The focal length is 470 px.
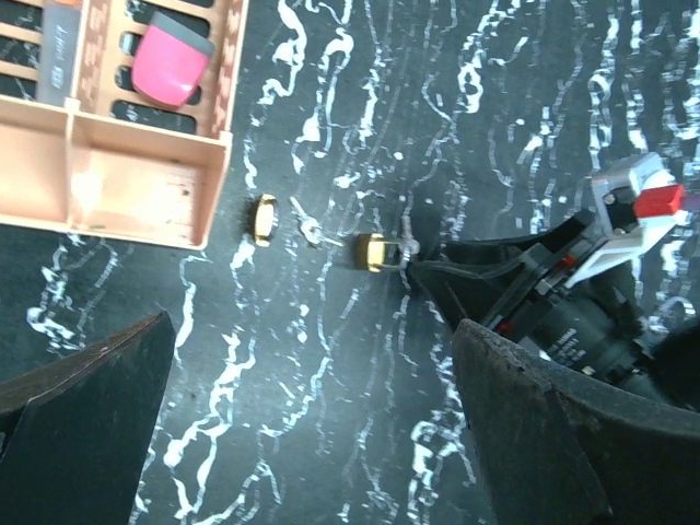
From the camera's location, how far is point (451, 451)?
45.0 cm

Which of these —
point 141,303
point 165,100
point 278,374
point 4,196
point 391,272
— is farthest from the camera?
point 391,272

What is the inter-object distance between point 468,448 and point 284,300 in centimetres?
23.6

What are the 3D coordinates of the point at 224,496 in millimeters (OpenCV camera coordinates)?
(-99, 185, 365)

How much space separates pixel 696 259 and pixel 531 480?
0.602m

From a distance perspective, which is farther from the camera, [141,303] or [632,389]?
[141,303]

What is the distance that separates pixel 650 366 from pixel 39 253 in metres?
0.392

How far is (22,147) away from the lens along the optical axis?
0.275 m

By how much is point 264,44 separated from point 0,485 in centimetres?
35.4

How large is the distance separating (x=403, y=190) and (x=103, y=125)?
243mm

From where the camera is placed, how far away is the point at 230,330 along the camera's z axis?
0.359 metres

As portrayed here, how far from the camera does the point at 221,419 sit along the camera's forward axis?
0.360m

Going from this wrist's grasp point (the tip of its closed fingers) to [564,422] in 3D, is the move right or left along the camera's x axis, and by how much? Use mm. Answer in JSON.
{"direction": "right", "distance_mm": 50}

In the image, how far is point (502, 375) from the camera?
0.109 m

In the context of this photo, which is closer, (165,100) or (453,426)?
(165,100)

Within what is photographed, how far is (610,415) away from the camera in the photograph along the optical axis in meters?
0.073

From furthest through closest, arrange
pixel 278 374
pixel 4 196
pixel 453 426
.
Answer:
pixel 453 426 → pixel 278 374 → pixel 4 196

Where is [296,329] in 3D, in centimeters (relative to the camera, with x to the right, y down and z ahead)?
(-4.3, 5.4, 38.1)

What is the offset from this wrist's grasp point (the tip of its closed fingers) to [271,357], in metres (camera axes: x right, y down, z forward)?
(-0.050, 0.056, 0.225)

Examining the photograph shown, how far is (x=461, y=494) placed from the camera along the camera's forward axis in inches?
18.02

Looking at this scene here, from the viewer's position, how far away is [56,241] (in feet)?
1.007

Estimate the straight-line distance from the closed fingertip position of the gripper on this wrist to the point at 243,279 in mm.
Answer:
223

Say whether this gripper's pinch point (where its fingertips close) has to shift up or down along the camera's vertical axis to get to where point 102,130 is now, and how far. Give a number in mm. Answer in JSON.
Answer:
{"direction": "up", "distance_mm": 95}

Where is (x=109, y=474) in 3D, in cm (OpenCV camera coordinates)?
(-5.4, 4.7, 10.1)

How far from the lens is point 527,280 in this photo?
0.298 metres

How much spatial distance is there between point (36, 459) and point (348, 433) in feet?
1.161

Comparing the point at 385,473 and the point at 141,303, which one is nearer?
the point at 141,303
